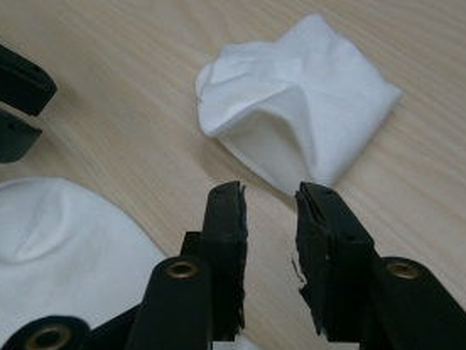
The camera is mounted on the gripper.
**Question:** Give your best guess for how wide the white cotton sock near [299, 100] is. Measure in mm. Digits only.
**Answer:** 89

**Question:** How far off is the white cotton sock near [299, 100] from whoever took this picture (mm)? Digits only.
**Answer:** 171

